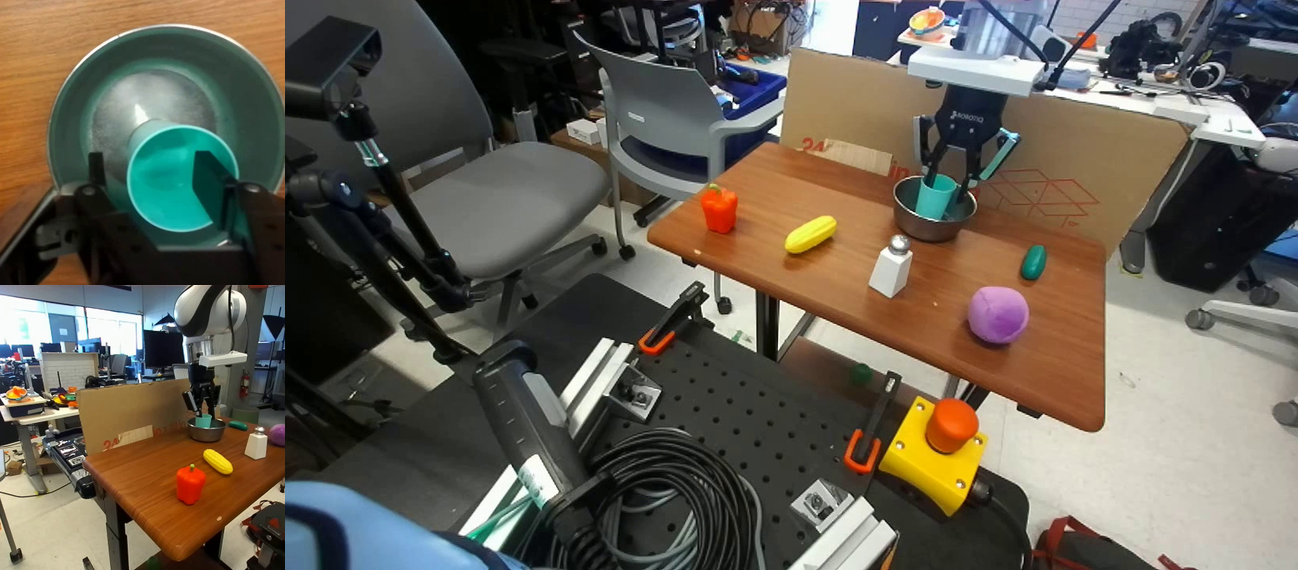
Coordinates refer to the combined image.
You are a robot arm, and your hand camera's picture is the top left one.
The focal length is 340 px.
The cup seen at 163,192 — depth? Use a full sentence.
In this image, the depth of the cup seen at 163,192 is roughly 21.5 cm.
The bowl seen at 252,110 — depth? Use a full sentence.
In this image, the depth of the bowl seen at 252,110 is roughly 19.1 cm.
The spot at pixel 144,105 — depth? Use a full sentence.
In this image, the depth of the spot at pixel 144,105 is roughly 22.3 cm.
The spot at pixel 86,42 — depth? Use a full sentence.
In this image, the depth of the spot at pixel 86,42 is roughly 21.5 cm.
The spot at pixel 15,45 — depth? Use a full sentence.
In this image, the depth of the spot at pixel 15,45 is roughly 21.0 cm.
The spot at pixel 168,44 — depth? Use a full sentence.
In this image, the depth of the spot at pixel 168,44 is roughly 18.4 cm.
